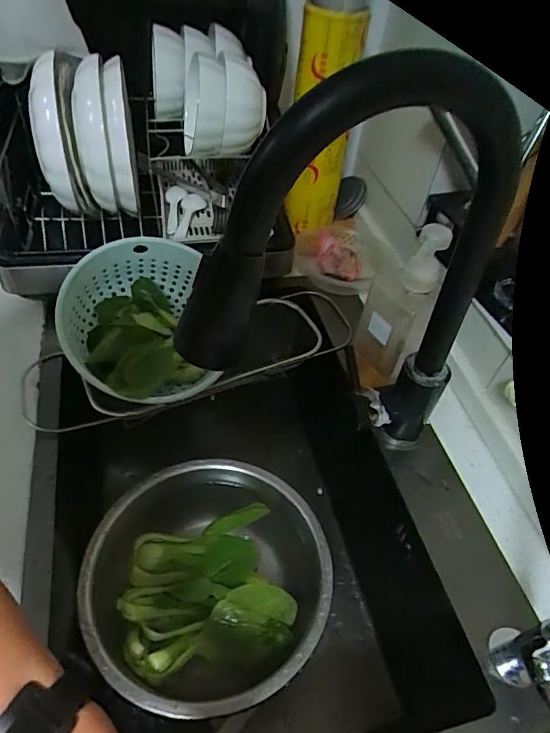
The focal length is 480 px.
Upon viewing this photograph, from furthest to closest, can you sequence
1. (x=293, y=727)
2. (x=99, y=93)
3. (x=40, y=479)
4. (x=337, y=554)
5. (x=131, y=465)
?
(x=131, y=465) → (x=337, y=554) → (x=99, y=93) → (x=293, y=727) → (x=40, y=479)

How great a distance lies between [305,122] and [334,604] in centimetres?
58.5

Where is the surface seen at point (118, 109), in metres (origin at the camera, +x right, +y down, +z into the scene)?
(-0.207, -0.340, 0.628)

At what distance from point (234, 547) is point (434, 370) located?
324 mm

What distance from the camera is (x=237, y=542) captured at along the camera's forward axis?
590 millimetres

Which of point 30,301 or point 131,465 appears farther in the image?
point 131,465

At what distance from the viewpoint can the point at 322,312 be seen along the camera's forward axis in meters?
0.744

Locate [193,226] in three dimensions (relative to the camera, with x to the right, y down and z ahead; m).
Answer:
(-0.122, -0.213, 0.719)

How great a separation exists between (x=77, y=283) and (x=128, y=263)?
0.259ft

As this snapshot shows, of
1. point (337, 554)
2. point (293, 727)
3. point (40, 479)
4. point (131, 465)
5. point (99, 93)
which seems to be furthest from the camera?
point (131, 465)

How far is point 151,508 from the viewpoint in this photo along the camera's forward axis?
0.617 meters

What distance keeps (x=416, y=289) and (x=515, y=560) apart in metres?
0.294

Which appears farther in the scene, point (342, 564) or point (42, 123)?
point (342, 564)

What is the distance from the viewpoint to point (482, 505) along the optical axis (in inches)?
20.77

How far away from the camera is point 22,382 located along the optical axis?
0.564m

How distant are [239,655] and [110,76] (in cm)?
72.8

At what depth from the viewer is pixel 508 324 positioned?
63.3 cm

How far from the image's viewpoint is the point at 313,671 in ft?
1.898

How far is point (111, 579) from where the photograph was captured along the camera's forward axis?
0.576 meters

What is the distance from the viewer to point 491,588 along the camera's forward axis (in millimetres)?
459

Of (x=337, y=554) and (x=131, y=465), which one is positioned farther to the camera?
(x=131, y=465)

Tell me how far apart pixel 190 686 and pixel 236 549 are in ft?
0.481

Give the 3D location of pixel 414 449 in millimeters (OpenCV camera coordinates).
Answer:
(165, 98, 564)
